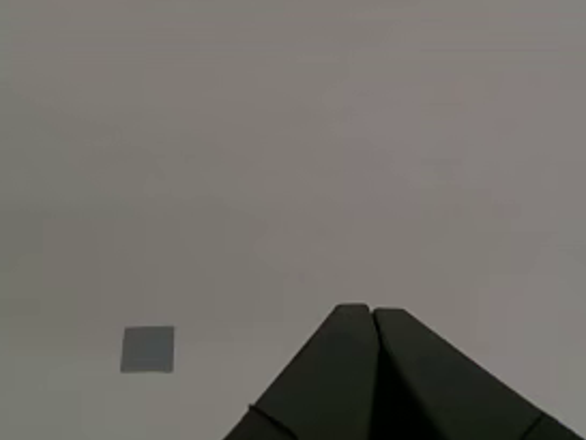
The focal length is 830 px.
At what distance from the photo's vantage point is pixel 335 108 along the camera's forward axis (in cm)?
47.8

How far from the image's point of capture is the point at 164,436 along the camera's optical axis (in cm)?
37.7

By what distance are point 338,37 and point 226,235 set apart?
0.505 ft

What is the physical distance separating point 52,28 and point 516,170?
11.54 inches

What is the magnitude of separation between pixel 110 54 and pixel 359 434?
0.46 metres

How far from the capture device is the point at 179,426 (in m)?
0.38

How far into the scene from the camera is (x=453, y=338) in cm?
40.2

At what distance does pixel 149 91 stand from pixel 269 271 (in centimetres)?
14.0

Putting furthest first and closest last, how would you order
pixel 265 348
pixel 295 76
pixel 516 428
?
pixel 295 76
pixel 265 348
pixel 516 428

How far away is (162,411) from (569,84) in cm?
29.7

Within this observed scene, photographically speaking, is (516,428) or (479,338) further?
(479,338)

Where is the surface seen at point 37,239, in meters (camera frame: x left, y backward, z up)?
(0.133, -0.432, -0.010)

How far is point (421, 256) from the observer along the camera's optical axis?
426mm

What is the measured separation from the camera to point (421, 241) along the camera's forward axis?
0.43m

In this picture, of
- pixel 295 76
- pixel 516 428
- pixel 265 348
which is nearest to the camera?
pixel 516 428

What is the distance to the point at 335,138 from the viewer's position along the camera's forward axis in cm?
46.6

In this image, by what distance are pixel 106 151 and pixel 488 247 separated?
0.702 ft

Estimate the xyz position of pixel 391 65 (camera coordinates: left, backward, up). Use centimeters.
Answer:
(-5.9, -49.5, 9.3)

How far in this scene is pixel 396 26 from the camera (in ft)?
1.68

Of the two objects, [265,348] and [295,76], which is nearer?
[265,348]

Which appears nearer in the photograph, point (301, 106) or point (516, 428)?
point (516, 428)

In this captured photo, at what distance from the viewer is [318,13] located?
518mm

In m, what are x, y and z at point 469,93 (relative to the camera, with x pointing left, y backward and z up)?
(-0.103, -0.483, 0.074)
